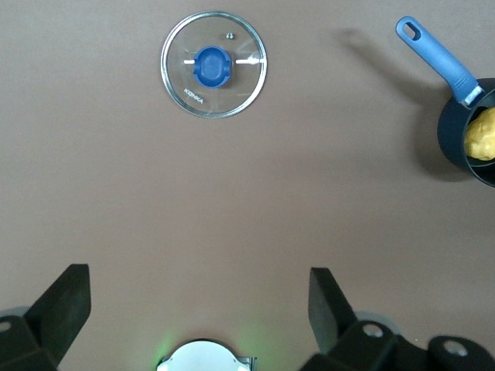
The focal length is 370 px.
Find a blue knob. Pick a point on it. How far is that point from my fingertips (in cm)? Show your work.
Where the fingertips would meet: at (200, 288), depth ≈ 16.4 cm
Blue knob: at (213, 62), depth ≈ 55.9 cm
Ahead = object depth − fingertip depth = 55.9 − 16.4 = 39.5 cm
Right of the fingertips ≈ -0.5 cm
Down from the fingertips ≈ -19.0 cm
Total distance = √(ahead² + right² + down²) = √(39.5² + (-0.5)² + (-19.0)²) = 43.8 cm
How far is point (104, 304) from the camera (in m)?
0.723
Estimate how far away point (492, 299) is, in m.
0.699
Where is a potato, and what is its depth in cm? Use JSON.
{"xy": [491, 136], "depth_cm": 57.9}
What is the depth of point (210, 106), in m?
0.633
